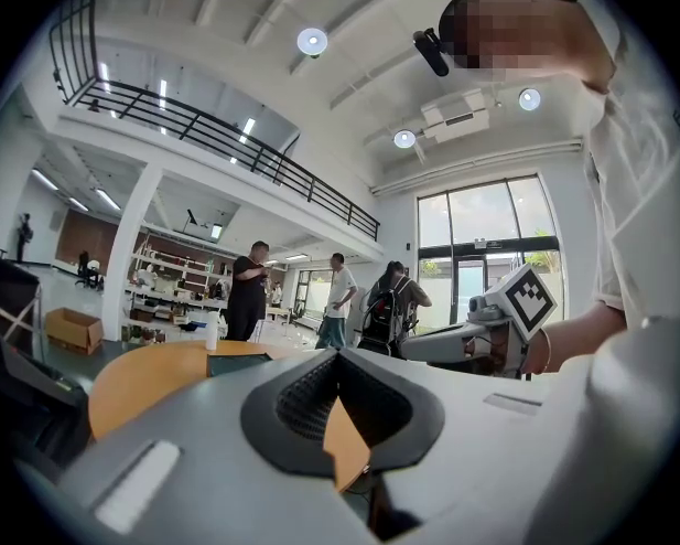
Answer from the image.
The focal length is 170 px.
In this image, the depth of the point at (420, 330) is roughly 12.7 feet.
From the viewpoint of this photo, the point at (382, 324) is 4.1 feet away.
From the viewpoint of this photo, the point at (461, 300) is 11.2 feet away.
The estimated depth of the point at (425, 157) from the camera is 13.1 feet.
